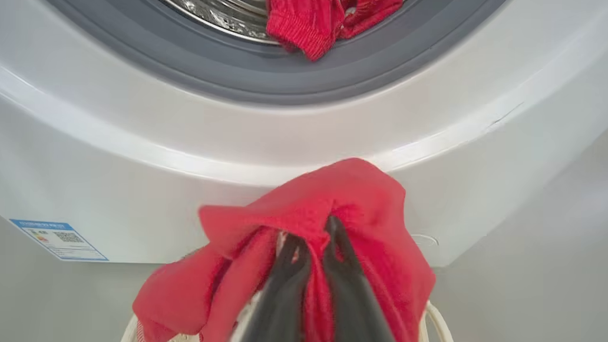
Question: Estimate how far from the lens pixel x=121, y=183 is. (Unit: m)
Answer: 0.270 m

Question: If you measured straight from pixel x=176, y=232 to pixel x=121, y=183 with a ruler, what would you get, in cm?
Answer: 9.9 cm

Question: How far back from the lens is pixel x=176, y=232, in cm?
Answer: 34.5 cm

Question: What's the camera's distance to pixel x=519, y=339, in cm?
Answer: 40.9 cm

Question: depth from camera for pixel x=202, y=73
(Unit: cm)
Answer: 22.0 cm

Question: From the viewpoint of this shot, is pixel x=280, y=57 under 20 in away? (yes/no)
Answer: Yes

